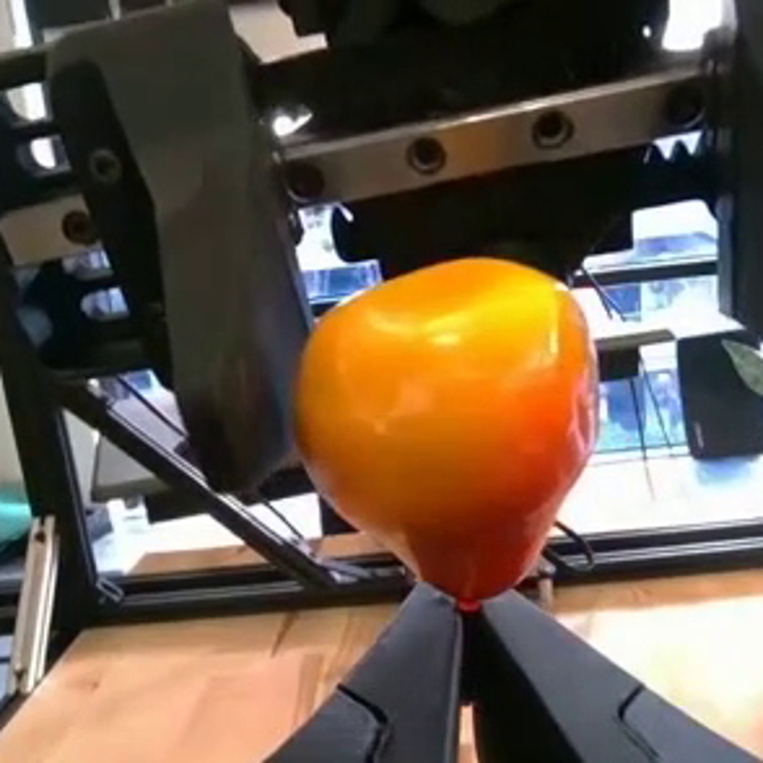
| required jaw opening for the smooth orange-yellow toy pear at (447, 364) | 3.0 centimetres |
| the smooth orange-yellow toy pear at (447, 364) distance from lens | 7.5 centimetres |
